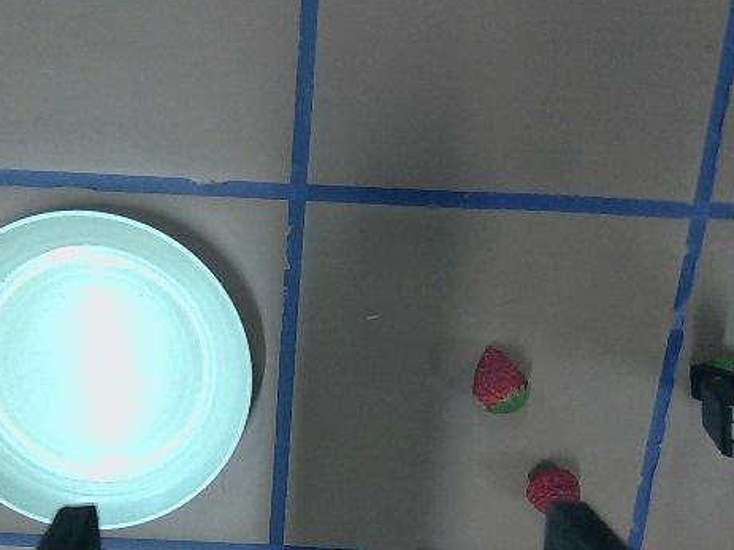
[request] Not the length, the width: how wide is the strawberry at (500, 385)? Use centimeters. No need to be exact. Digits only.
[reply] 4
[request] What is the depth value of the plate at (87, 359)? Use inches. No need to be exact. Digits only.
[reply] 18
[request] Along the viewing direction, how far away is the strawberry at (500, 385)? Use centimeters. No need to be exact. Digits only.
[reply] 44
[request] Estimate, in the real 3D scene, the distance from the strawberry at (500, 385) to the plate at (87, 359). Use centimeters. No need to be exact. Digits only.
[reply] 25
